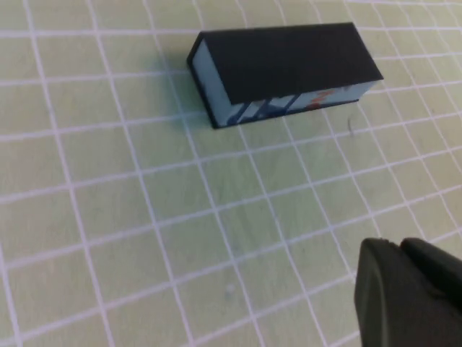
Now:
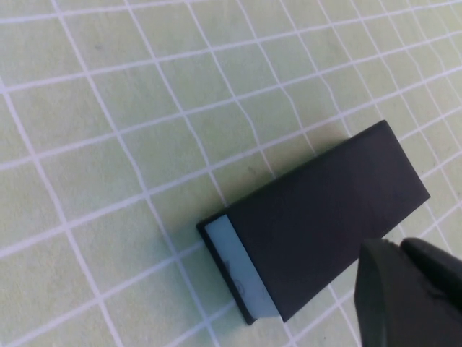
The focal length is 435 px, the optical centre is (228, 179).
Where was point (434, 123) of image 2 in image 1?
[416, 58]
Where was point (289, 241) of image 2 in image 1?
[248, 64]
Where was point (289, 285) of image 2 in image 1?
[241, 88]
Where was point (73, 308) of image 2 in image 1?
[91, 77]
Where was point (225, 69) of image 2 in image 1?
out of view
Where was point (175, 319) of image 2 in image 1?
[160, 107]
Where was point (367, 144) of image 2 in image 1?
[331, 32]
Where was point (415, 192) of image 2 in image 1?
[370, 74]
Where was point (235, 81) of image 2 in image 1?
out of view
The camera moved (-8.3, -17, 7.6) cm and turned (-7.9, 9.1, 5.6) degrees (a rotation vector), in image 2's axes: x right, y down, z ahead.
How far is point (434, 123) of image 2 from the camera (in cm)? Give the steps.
Same point in image 1: (416, 58)
Lens distortion: small
With the camera's turn undone = (416, 58) rotated by (7.9, -9.1, -5.6) degrees = (331, -16)
Disparity in y = -16 - 123 = -139 px
Pixels from centre = -16 - 179 = -195 px
Depth = (focal length * move down - pixels from centre * move ahead) / disparity = (435 * (-17) - (-195) * 7.6) / (-139) = (-7395 - (-1482)) / (-139) = -5913 / (-139) = 42.5 cm
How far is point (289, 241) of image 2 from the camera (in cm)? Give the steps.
Same point in image 1: (248, 64)
Lens distortion: small
With the camera's turn undone = (248, 64) rotated by (7.9, -9.1, -5.6) degrees = (163, -2)
Disparity in y = -2 - 241 = -243 px
Pixels from centre = -2 - 179 = -181 px
Depth = (focal length * move down - pixels from centre * move ahead) / disparity = (435 * (-17) - (-181) * 7.6) / (-243) = (-7395 - (-1375.6)) / (-243) = -6019.4 / (-243) = 24.8 cm
